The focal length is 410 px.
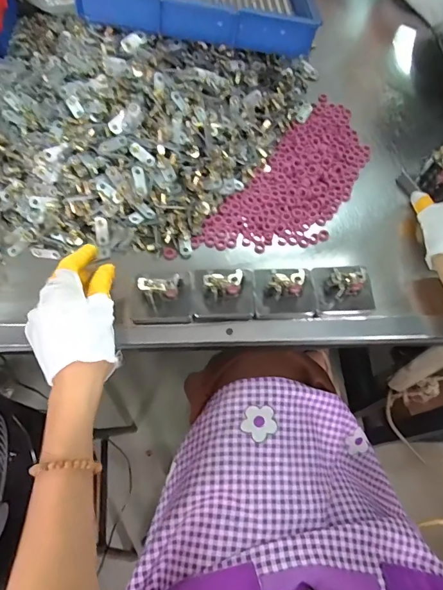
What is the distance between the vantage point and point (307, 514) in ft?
1.367

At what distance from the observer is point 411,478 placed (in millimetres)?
1129

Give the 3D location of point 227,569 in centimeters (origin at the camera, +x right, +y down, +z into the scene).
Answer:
(0.6, 25.8, 38.2)

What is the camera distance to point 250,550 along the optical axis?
0.391 meters

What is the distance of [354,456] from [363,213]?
308 millimetres

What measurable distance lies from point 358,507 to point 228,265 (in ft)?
1.030

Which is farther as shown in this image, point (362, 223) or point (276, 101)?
point (276, 101)

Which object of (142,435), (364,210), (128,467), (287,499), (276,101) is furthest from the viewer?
(142,435)

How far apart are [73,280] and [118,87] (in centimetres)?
26.3

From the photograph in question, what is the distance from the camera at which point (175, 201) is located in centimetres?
47.0

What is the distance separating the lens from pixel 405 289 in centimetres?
49.5

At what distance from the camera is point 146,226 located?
0.473 m

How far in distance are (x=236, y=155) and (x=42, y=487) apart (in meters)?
0.406

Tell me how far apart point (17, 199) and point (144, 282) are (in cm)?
20.4

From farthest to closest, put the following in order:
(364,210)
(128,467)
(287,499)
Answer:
(128,467) → (364,210) → (287,499)

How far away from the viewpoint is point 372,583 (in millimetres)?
390

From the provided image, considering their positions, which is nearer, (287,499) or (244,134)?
(287,499)

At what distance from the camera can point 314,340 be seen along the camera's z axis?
1.493 feet

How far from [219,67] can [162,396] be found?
930 mm

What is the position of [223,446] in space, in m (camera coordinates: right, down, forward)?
(0.002, 0.159, 0.426)

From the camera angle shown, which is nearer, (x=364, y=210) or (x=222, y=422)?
(x=222, y=422)

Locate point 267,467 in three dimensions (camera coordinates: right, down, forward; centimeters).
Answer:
(4.8, 18.1, 42.5)

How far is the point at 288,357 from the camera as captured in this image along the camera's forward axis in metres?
0.479
